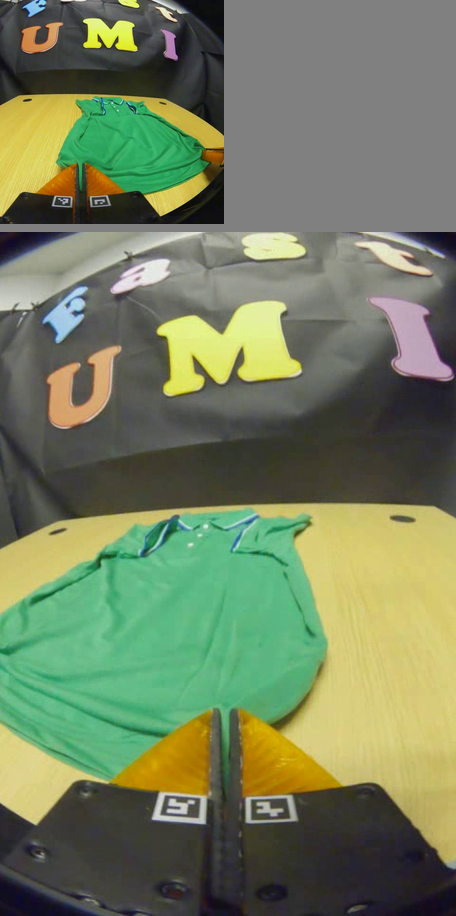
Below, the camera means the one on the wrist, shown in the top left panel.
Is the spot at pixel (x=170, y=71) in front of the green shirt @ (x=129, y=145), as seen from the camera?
no
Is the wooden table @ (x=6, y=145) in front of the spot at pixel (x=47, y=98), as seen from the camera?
yes
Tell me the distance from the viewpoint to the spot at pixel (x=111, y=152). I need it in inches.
9.2 inches
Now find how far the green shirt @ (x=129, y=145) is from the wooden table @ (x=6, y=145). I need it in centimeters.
29.9 centimeters
